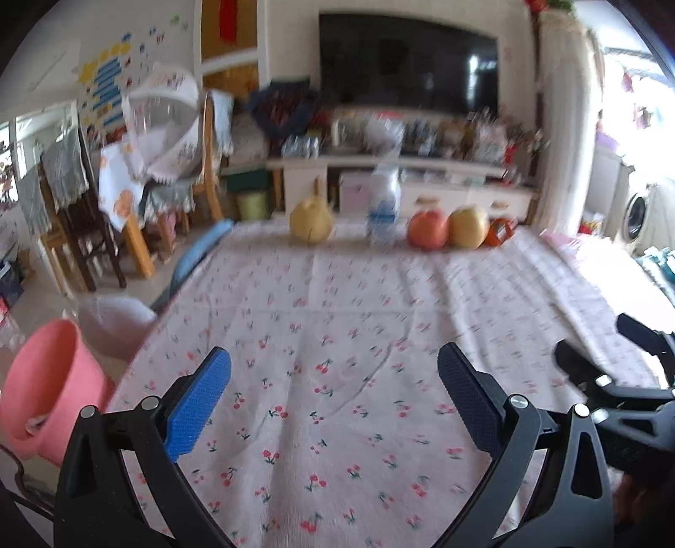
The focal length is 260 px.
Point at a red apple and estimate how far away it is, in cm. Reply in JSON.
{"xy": [427, 230], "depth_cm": 40.6}
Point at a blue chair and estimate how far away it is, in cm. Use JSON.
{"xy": [198, 257], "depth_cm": 43.0}
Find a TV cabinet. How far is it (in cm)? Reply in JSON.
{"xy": [414, 186], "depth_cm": 135.8}
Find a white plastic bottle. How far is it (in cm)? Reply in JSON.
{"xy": [383, 211], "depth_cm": 40.8}
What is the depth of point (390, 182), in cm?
38.9
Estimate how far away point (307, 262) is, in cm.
41.2
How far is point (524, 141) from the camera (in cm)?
122.4
